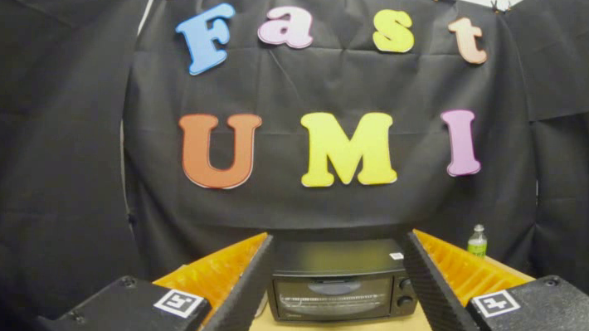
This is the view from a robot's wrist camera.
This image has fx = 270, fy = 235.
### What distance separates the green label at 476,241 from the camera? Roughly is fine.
The camera is 25 inches from the green label at 476,241.

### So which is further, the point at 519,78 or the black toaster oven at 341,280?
My answer is the point at 519,78.

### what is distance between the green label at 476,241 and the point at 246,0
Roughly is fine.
Looks like 55 inches.

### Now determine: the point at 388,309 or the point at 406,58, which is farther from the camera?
That's the point at 406,58.

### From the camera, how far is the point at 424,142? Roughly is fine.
About 37 inches from the camera.

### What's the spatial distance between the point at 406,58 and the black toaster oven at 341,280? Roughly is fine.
Around 39 inches.

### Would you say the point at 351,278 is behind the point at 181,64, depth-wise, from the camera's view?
no

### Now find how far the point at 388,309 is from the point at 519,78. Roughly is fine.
My estimate is 51 inches.

